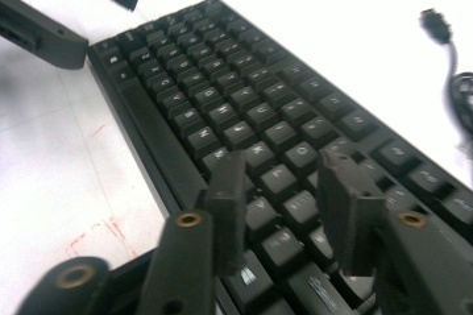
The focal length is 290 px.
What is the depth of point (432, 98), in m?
0.206
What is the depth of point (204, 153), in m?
0.161
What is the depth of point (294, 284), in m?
0.116
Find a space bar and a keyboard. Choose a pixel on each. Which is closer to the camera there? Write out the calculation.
Space bar: pixel (183, 179), depth ≈ 15.0 cm
Keyboard: pixel (212, 94), depth ≈ 18.5 cm
Comparison: 15.0 < 18.5
Closer to the camera: space bar
